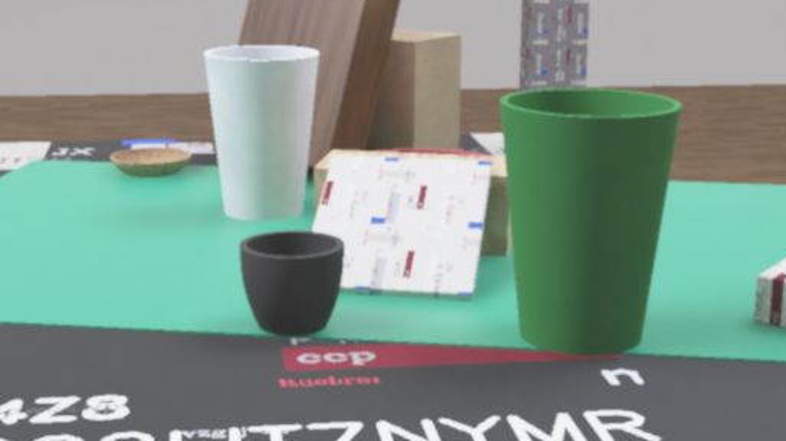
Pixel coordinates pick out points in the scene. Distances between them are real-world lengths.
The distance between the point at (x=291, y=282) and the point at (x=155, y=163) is 340 mm.
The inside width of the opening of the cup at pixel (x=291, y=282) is 41 mm.
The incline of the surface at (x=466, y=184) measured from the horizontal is 28 deg.
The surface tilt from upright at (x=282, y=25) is 23 deg.
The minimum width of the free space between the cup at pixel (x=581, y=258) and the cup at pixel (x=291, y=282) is 74 mm.
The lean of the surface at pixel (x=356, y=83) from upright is 0 deg.
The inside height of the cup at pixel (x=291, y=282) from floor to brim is 31 mm.
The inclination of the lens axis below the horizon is 14 deg.
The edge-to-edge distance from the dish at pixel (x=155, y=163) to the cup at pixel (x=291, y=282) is 294 mm.
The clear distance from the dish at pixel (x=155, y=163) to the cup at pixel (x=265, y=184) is 86 mm.
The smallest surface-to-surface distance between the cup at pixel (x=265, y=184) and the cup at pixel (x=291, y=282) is 165 mm.
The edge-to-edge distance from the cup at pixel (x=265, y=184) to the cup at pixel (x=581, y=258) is 205 mm.
